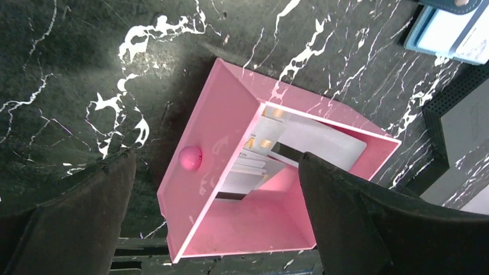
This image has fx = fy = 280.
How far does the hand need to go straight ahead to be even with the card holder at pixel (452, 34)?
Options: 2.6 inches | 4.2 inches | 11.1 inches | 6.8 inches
6.8 inches
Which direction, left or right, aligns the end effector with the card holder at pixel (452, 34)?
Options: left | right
right
